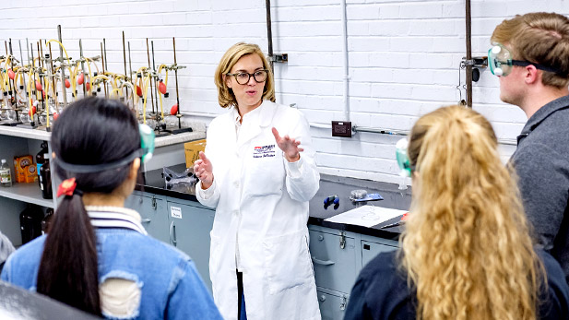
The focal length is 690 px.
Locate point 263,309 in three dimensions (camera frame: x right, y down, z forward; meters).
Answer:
(-0.09, 0.60, 2.76)

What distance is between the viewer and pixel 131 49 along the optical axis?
459cm

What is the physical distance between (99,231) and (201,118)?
305 centimetres

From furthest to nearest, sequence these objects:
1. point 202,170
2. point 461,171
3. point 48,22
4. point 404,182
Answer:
point 48,22
point 404,182
point 202,170
point 461,171

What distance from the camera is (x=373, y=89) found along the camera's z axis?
3420mm

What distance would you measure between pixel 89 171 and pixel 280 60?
2566 millimetres

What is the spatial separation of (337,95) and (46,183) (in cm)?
185

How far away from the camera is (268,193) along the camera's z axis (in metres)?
2.71

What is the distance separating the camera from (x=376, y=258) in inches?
51.1

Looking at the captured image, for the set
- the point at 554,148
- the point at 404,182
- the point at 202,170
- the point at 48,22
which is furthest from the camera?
the point at 48,22

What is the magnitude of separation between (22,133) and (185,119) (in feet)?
3.22

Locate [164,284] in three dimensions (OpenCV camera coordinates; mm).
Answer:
(-223, 232, 1277)

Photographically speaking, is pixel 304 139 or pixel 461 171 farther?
pixel 304 139

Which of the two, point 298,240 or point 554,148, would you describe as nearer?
point 554,148

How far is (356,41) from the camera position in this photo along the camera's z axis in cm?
344

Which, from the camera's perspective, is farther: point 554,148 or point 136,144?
point 554,148

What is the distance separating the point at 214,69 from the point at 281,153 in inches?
60.7

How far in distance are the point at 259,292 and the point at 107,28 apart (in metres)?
2.69

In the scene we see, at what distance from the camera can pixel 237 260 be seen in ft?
9.13

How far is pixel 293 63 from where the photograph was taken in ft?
12.2

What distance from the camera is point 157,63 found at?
4.47 meters

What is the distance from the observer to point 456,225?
1.21 metres

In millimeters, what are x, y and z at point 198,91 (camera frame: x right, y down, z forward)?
(-534, -425, 4273)
